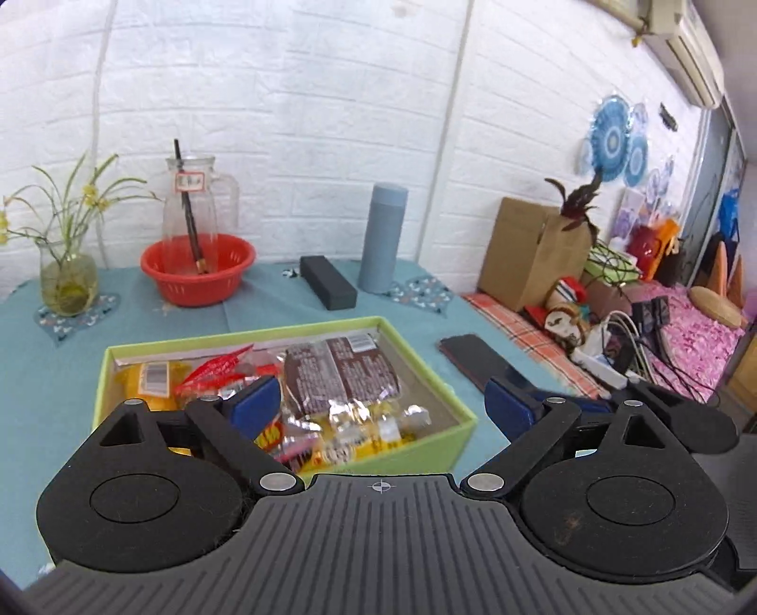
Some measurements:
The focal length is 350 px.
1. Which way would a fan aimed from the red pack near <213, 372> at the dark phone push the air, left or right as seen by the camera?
Right
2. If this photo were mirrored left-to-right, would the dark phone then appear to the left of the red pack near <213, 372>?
Yes
